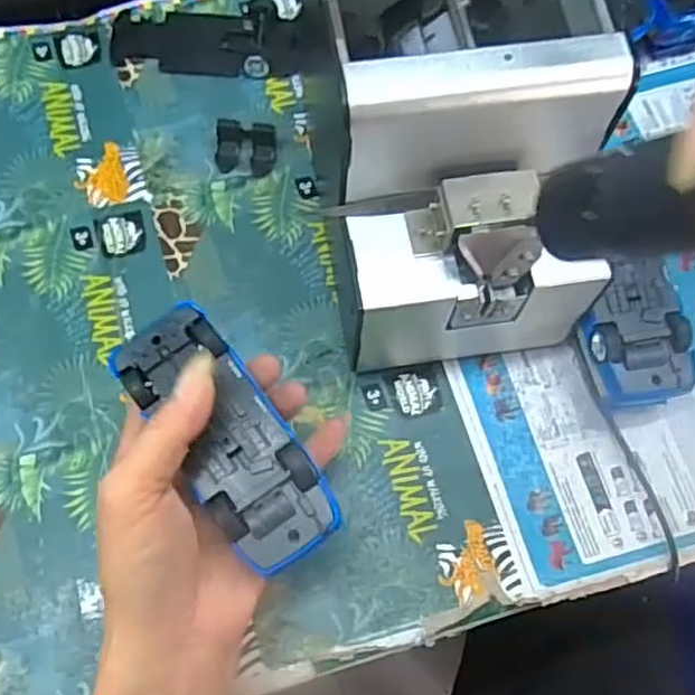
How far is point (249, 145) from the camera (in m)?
0.431
